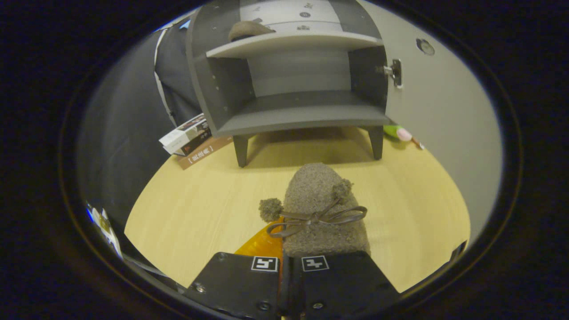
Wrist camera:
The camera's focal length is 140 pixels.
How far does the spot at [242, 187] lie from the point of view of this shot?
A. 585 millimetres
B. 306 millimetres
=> B
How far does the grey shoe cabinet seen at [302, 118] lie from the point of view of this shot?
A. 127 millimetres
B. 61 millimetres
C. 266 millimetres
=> C
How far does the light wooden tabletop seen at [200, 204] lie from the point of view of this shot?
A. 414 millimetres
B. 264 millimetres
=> B
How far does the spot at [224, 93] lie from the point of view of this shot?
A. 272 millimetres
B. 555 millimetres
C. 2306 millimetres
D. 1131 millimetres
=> A
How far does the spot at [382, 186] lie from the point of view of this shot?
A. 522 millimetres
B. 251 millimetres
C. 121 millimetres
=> B
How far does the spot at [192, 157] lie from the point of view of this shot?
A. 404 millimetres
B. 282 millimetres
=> A
